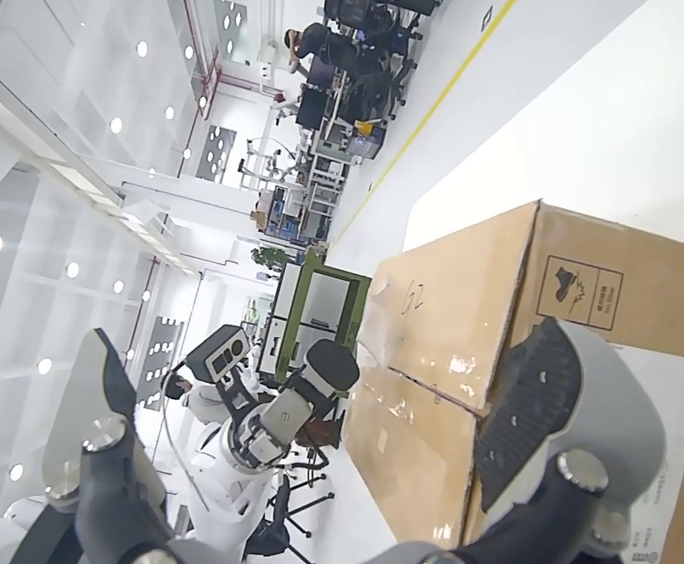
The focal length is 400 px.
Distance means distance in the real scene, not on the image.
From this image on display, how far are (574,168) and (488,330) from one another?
31.0 cm

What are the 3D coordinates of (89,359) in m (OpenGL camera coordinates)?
(-0.068, -0.021, -0.099)

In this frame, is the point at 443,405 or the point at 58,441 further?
the point at 443,405

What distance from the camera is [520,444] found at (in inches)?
3.05

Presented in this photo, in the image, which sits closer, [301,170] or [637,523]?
[637,523]

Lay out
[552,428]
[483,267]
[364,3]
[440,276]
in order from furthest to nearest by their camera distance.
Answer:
[364,3]
[440,276]
[483,267]
[552,428]

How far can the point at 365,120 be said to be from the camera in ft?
15.62

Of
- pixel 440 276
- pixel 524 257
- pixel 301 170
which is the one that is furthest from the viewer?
pixel 301 170

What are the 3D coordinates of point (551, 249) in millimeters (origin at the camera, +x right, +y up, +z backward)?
(112, 17, -218)

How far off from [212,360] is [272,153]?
6.42 metres

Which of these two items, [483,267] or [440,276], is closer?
[483,267]

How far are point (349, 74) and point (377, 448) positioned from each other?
15.526ft

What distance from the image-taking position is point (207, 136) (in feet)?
21.75

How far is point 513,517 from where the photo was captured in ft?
0.20

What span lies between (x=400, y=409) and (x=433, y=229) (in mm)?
561

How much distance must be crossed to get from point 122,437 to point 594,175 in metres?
0.47

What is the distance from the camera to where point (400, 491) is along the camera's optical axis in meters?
0.30

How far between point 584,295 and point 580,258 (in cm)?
2.0

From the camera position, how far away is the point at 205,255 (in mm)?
6718

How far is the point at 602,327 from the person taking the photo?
22.0 centimetres

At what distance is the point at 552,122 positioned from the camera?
0.50 meters

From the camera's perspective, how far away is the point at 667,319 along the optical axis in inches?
8.93

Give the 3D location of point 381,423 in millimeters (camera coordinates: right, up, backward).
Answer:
(37, -138, -374)
